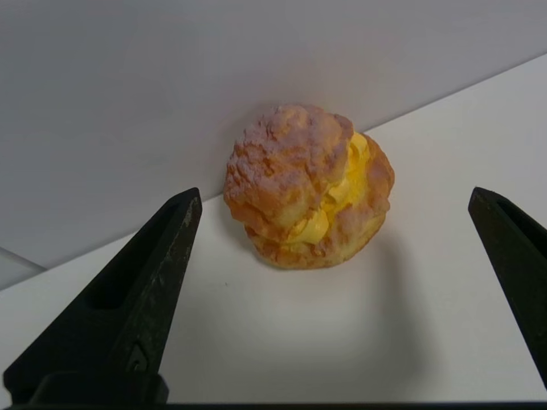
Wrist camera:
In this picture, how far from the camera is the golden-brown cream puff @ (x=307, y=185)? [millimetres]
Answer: About 147 mm
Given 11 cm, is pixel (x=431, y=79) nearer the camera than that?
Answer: No
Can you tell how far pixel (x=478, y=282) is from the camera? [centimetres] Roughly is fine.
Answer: About 16 cm
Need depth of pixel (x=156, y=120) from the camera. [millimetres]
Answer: About 167 mm
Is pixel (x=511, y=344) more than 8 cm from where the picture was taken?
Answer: Yes
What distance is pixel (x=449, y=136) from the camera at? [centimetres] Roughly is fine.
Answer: About 20 cm
